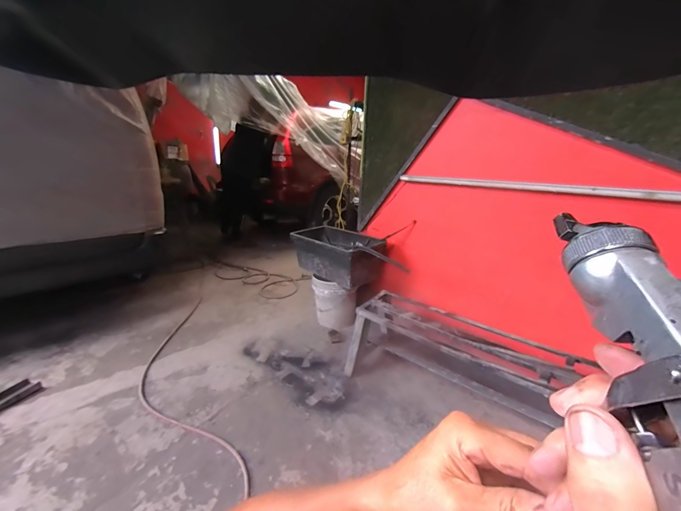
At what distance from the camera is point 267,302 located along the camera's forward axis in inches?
82.20

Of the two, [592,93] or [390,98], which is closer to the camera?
[592,93]

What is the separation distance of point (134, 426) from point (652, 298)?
58.32 inches

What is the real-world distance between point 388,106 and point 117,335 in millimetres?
1935

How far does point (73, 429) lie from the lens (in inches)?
42.76

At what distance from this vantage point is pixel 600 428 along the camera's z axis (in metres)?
0.109

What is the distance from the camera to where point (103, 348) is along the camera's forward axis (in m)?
1.526

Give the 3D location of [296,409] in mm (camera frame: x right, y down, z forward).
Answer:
(-184, 647, 1251)

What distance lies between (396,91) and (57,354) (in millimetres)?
2119

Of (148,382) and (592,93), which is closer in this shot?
(592,93)

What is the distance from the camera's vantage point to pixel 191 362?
1.436 m

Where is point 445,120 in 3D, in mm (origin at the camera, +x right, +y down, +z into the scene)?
(507, -647, 1434)

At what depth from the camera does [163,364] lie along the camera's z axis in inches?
56.23

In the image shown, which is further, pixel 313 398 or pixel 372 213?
pixel 372 213

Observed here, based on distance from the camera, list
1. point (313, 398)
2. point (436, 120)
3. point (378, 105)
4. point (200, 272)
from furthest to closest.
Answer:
point (200, 272) → point (378, 105) → point (436, 120) → point (313, 398)

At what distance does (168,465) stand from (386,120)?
1.762 meters

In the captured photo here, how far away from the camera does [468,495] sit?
0.190 m

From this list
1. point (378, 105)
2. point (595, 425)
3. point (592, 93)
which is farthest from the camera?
point (378, 105)

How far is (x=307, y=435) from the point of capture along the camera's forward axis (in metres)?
1.158

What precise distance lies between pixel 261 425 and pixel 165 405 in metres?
0.411

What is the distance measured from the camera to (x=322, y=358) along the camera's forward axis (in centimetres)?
154.9

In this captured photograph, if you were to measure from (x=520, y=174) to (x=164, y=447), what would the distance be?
178.1 centimetres

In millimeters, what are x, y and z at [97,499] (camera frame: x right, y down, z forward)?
(-734, 736, 901)
